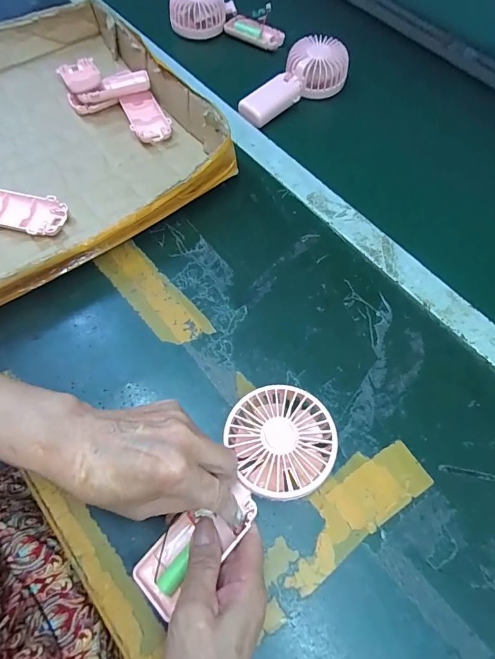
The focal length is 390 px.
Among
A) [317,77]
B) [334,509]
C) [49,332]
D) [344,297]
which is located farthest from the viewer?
[317,77]

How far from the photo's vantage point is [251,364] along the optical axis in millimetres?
375

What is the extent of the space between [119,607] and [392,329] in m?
0.342

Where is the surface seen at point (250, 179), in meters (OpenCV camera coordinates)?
(0.004, -0.188, 0.477)

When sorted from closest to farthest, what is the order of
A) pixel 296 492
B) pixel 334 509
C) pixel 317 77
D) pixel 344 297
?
pixel 296 492 < pixel 334 509 < pixel 344 297 < pixel 317 77

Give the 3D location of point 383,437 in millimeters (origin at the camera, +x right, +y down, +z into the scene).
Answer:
(124, 98, 355)

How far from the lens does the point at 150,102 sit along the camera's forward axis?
52.5cm

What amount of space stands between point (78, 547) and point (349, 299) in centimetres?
33.7

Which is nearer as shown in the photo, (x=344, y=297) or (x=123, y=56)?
(x=344, y=297)

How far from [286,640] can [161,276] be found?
33.4 centimetres

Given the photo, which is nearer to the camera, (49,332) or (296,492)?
(296,492)

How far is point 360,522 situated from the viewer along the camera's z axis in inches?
12.70

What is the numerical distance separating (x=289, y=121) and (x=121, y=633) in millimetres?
610

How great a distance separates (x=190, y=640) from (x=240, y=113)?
576 mm

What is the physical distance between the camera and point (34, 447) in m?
0.232

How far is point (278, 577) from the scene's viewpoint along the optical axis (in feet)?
0.989

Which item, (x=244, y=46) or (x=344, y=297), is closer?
(x=344, y=297)

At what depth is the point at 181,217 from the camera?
445 millimetres

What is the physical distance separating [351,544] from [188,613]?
0.482 ft

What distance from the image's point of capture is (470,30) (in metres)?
0.900

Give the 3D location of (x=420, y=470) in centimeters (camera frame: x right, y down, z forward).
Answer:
(15.2, 12.4, 34.4)

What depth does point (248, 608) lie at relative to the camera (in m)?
0.239

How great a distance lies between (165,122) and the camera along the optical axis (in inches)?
19.45
